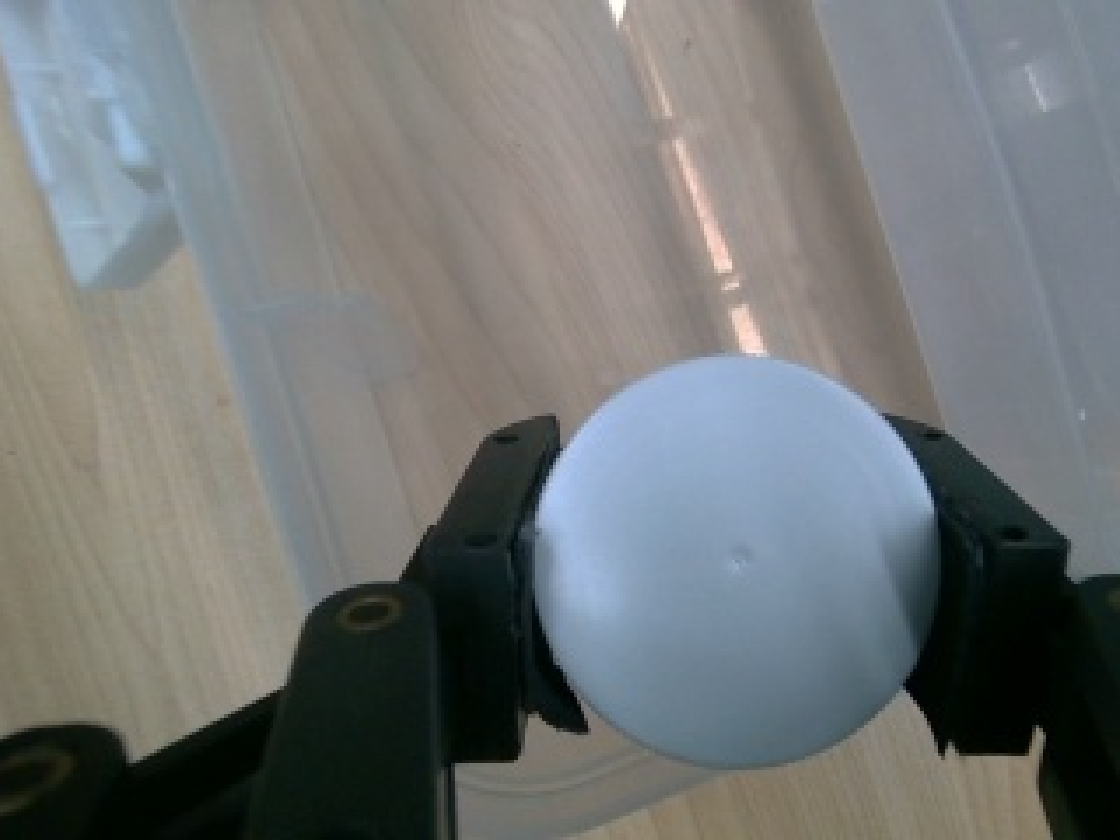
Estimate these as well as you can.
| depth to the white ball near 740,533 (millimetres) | 79 |
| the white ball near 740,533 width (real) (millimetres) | 42 |
